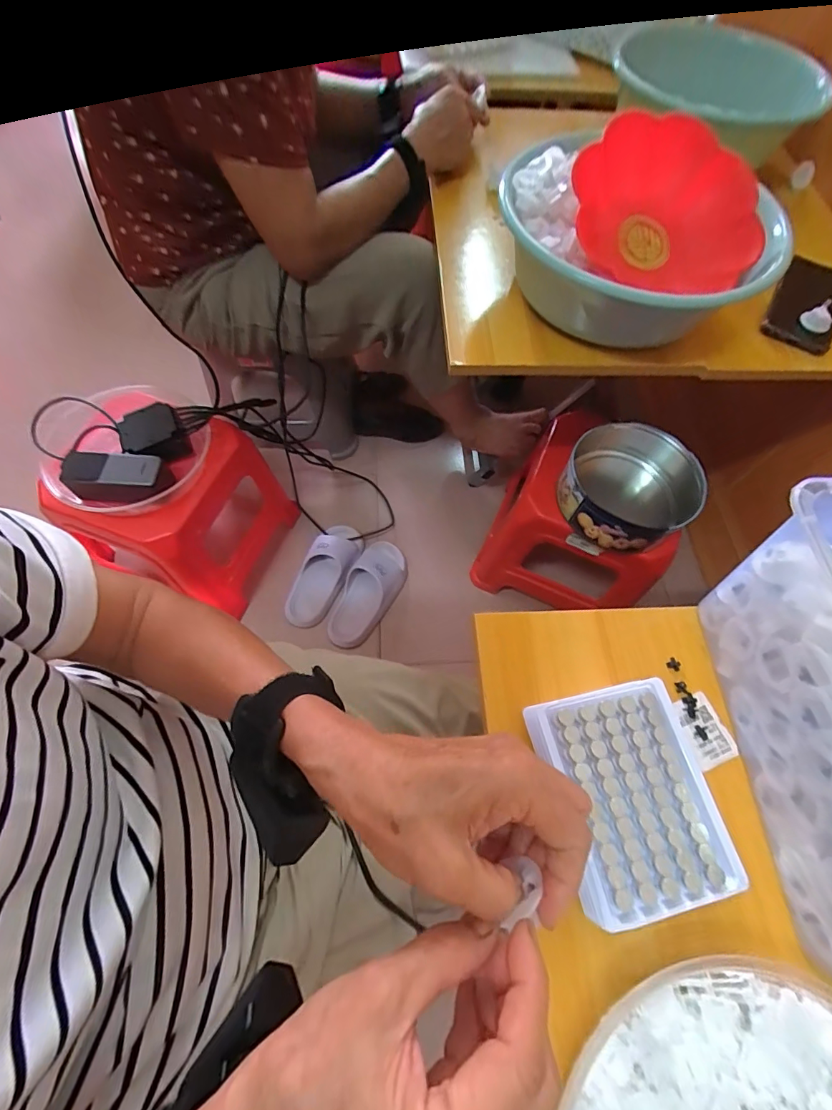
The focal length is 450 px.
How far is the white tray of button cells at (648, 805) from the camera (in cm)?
30.6
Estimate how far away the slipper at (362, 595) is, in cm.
88.6
